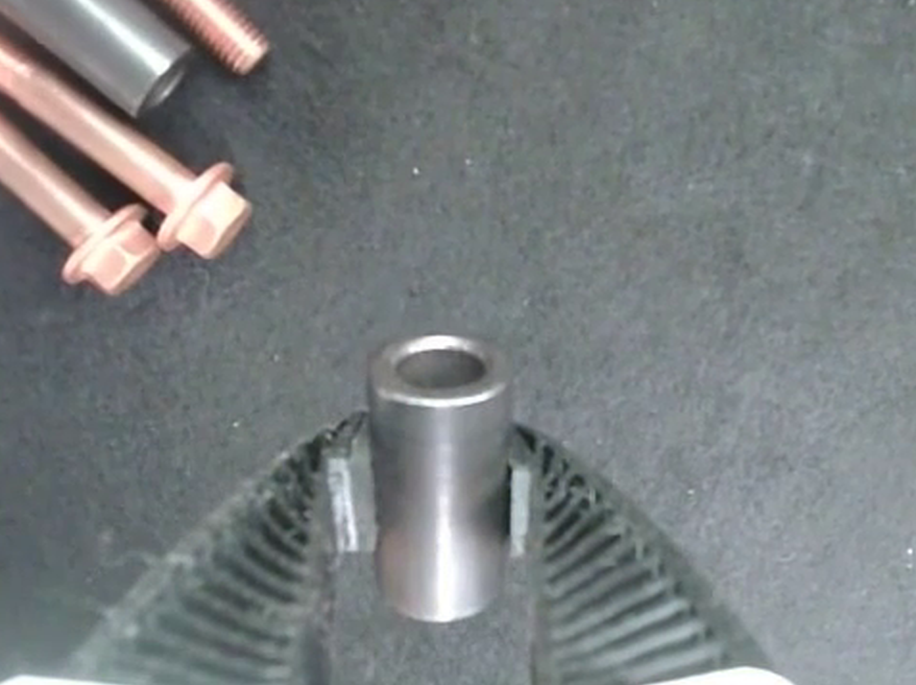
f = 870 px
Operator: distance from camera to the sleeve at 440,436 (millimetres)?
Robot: It's about 112 millimetres away.
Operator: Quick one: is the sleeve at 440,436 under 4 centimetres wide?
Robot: yes
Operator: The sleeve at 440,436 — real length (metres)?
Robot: Best guess, 0.041 metres.
